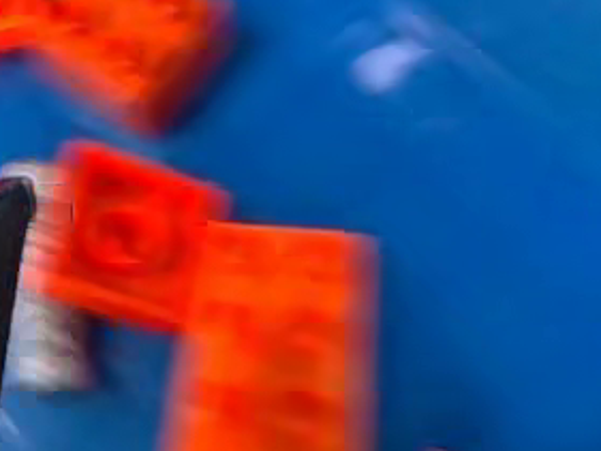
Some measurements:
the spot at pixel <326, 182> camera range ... 7 inches.
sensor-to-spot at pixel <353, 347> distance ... 6 inches.
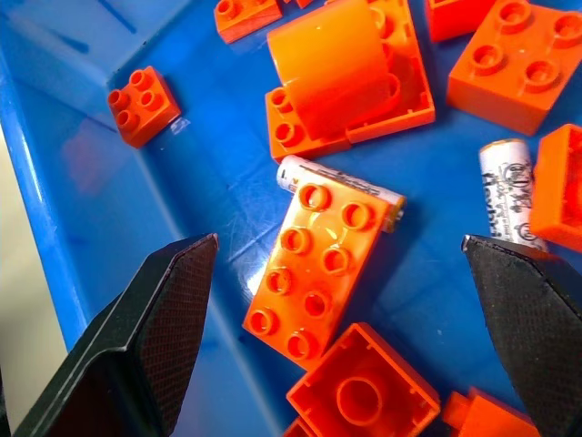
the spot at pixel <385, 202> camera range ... 5 inches.
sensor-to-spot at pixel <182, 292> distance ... 3 inches.
